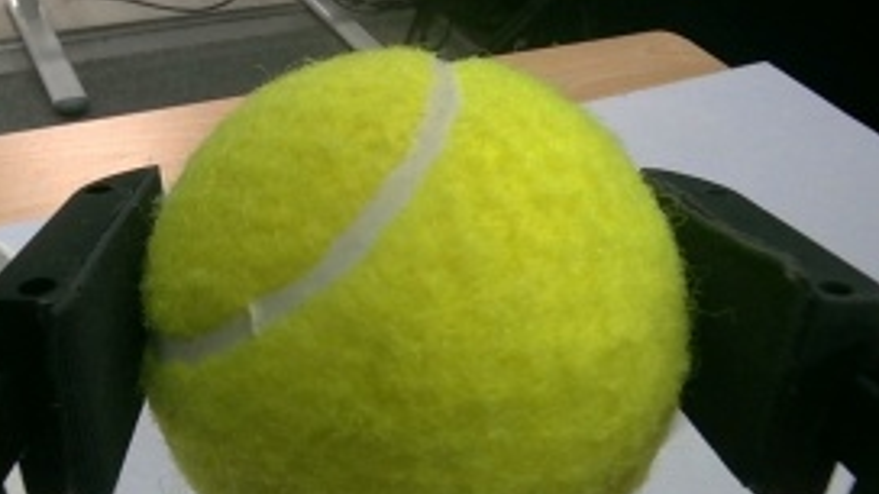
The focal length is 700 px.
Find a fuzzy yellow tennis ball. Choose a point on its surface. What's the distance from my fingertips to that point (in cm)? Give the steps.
Where the fingertips would meet: at (382, 247), depth: about 10.8 cm
Fuzzy yellow tennis ball: at (412, 324), depth: about 7.1 cm
Ahead = object depth - fingertip depth = 7.1 - 10.8 = -3.7 cm
Right of the fingertips: about 0.1 cm
Down from the fingertips: about 0.9 cm
Total distance = sqrt(ahead^2 + right^2 + down^2) = sqrt((-3.7)^2 + 0.1^2 + 0.9^2) = 3.8 cm
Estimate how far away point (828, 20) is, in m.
1.132
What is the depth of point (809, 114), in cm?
57.4
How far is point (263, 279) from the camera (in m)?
0.077
